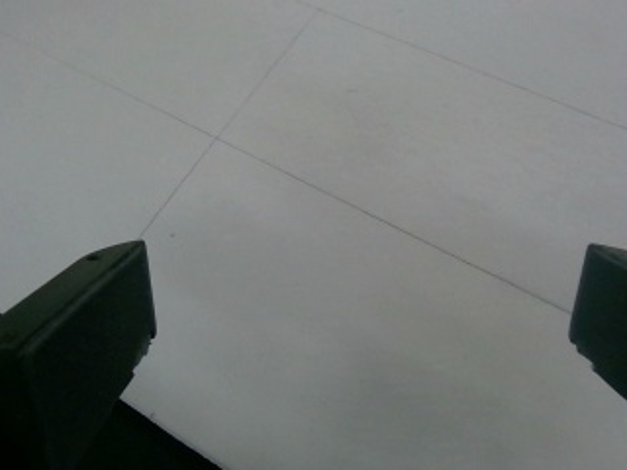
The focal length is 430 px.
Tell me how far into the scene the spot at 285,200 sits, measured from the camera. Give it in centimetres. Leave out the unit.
18.4
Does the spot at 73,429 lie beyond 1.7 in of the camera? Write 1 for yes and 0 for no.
1
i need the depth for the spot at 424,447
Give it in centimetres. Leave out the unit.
14.6
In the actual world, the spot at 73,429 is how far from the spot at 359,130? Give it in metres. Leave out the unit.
0.161
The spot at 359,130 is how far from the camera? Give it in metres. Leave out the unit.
0.195
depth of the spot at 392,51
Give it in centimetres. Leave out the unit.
21.1
